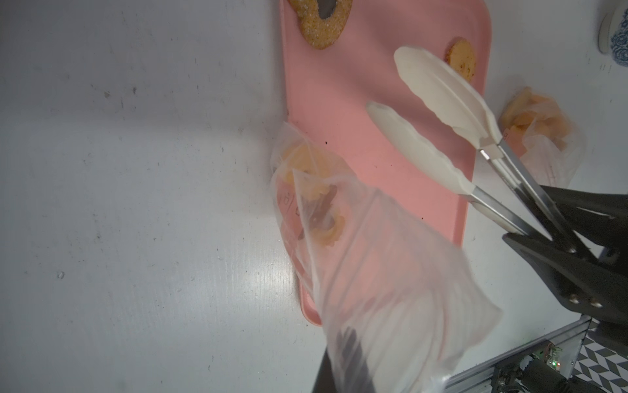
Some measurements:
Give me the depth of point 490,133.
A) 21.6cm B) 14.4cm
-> B
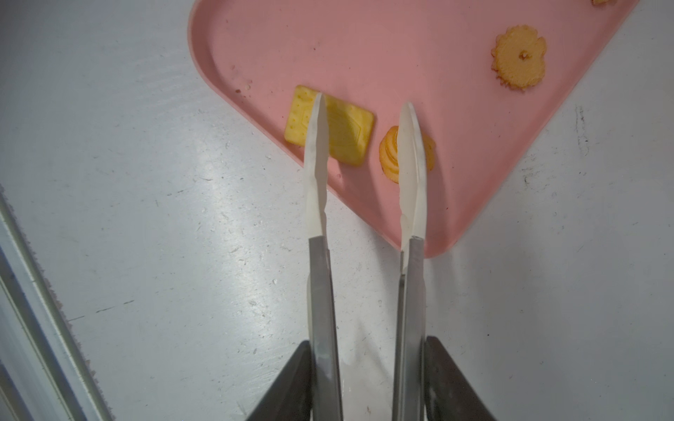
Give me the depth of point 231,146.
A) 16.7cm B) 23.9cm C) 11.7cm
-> A
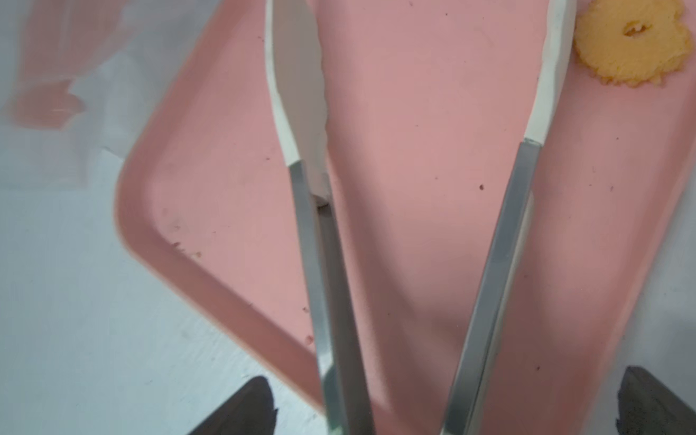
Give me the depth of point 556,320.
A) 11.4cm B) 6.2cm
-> A
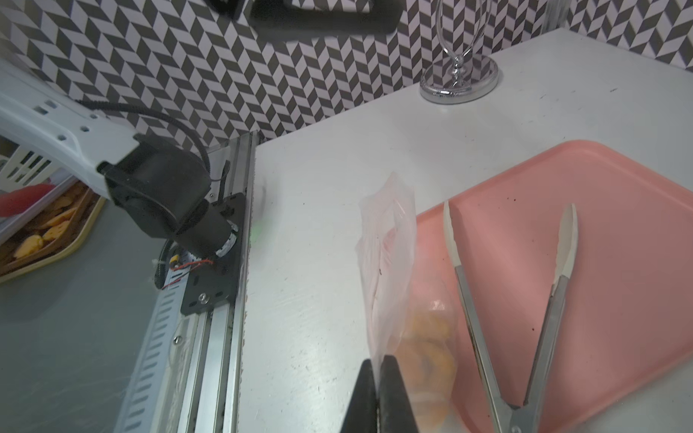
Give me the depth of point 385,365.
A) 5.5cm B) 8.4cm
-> B
